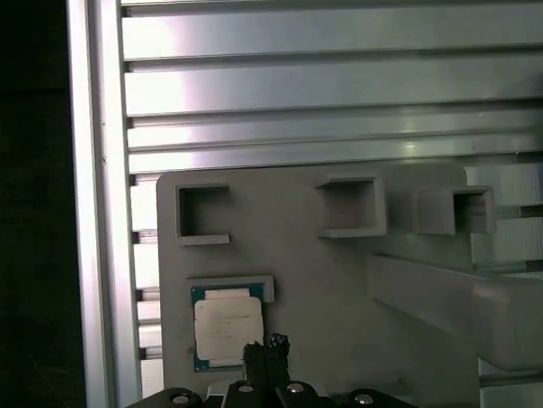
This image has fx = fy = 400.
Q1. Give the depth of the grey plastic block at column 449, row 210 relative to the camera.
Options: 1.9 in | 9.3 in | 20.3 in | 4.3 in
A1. 9.3 in

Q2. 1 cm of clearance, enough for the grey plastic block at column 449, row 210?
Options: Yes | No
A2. No

